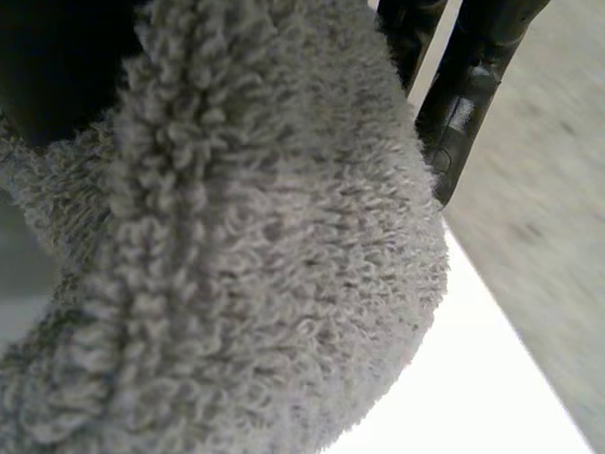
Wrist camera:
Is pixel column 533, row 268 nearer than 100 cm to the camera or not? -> yes
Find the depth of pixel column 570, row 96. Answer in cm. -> approximately 55.8 cm
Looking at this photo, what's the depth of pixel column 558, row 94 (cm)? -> approximately 56.5 cm
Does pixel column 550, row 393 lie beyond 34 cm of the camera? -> yes
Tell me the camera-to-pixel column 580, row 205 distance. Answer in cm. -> approximately 55.5 cm
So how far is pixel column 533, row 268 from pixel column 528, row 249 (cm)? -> approximately 2.2 cm
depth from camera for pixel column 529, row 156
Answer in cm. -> approximately 58.0 cm
